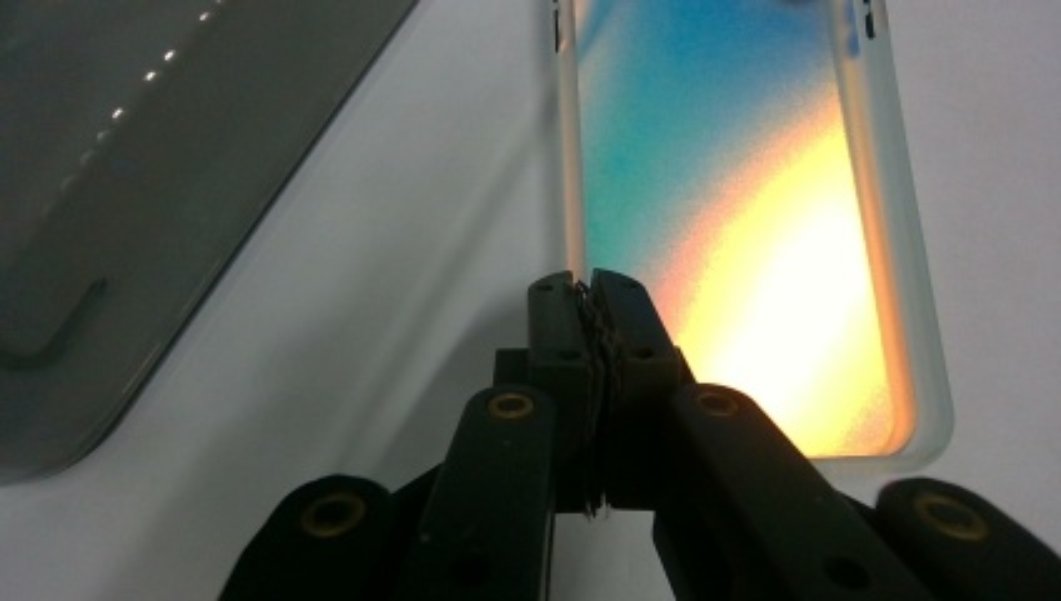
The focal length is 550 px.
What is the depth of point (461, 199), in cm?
12.0
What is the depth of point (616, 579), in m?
0.105
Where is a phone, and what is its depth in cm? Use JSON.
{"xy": [739, 161], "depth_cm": 12.5}
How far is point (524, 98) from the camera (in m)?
0.127
